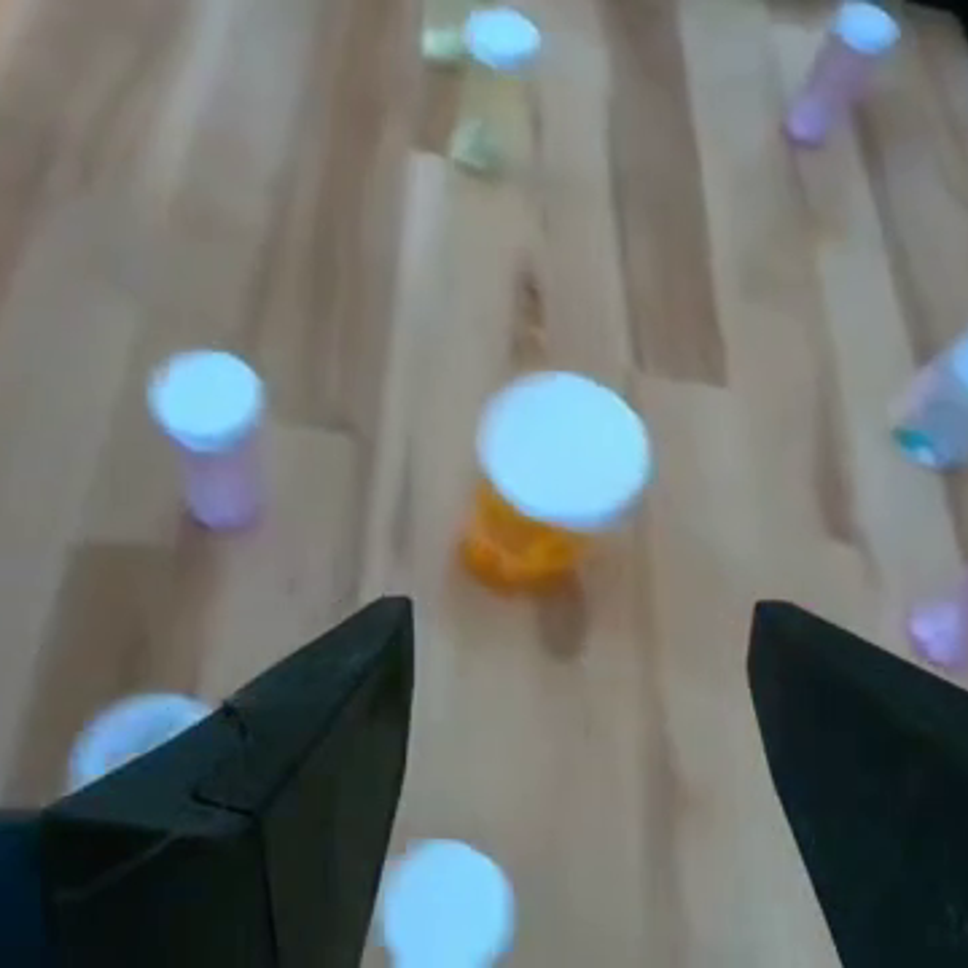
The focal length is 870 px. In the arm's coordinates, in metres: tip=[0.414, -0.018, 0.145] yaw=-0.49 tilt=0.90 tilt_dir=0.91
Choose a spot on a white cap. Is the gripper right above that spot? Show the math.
White cap: pixel (563, 445)
Going straight down, the gripper lands at: (445, 844)
Gap right in the image ≈ 0.019 m
Gap up in the image ≈ 0.090 m
Image right, in the arm's axes = (cos(yaw), sin(yaw)) = (cos(-0.49), sin(-0.49)) = (0.882, -0.471)
Image up, in the arm's axes = (-sin(yaw), cos(yaw)) = (0.471, 0.882)
Move = gap right · image right + gap up · image up = 0.019 · (0.882, -0.471) + 0.090 · (0.471, 0.882) = (0.059, 0.070) m
Goal = tip + move = (0.414, -0.018) + (0.059, 0.070) = (0.473, 0.052) m
Distance to move = √(0.059² + 0.070²) = 0.092 m
Lined up (within 0.02 m)? 0.092 ≥ 0.02, so no
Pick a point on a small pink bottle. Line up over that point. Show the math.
Small pink bottle: pixel (205, 388)
Going straight down, the gripper lands at: (445, 844)
Gap right in the image ≈ -0.075 m
Gap up in the image ≈ 0.098 m
Image right, in the arm's axes = (cos(yaw), sin(yaw)) = (cos(-0.49), sin(-0.49)) = (0.882, -0.471)
Image up, in the arm's axes = (-sin(yaw), cos(yaw)) = (0.471, 0.882)
Move = gap right · image right + gap up · image up = -0.075 · (0.882, -0.471) + 0.098 · (0.471, 0.882) = (-0.020, 0.122) m
Goal = tip + move = (0.414, -0.018) + (-0.020, 0.122) = (0.394, 0.104) m
Distance to move = √((-0.020)² + 0.122²) = 0.124 m
Already lined up (within 0.02 m)? 0.124 ≥ 0.02, so no
